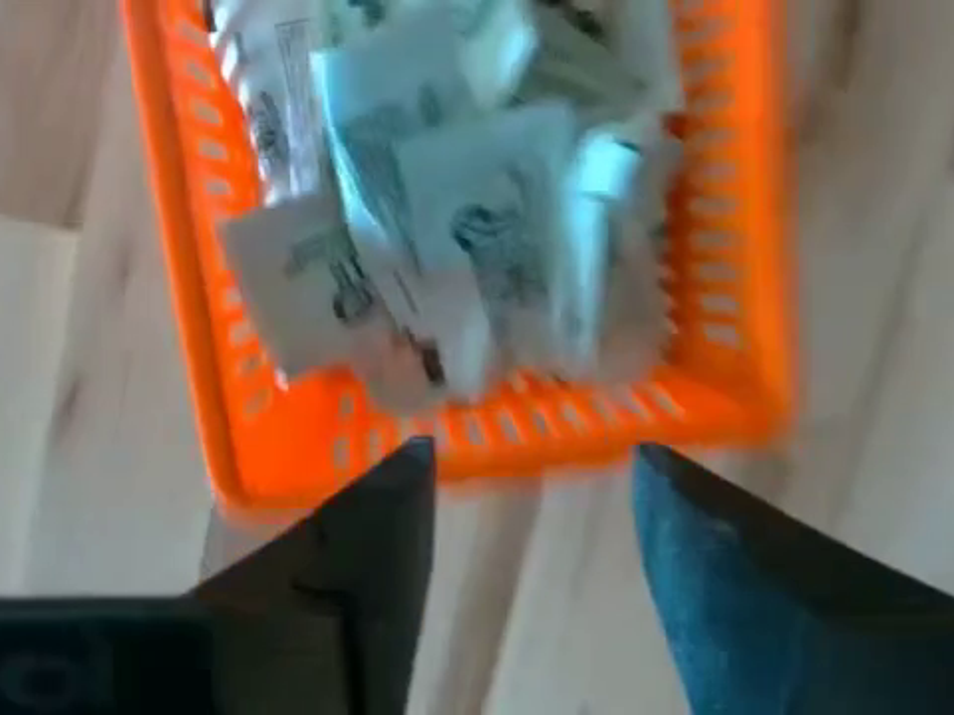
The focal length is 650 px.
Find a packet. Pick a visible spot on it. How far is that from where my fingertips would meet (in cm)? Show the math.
Where the fingertips would meet: pixel (545, 477), depth ≈ 11.0 cm
Packet: pixel (483, 167), depth ≈ 12.5 cm
Ahead = object depth - fingertip depth = 12.5 - 11.0 = 1.5 cm
Right of the fingertips ≈ -1.0 cm
Down from the fingertips ≈ -5.7 cm
Distance = √(ahead² + right² + down²) = √(1.5² + (-1.0)² + (-5.7)²) = 6.0 cm
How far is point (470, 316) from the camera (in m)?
0.131
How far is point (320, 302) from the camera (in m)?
0.125
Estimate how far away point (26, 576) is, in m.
0.162
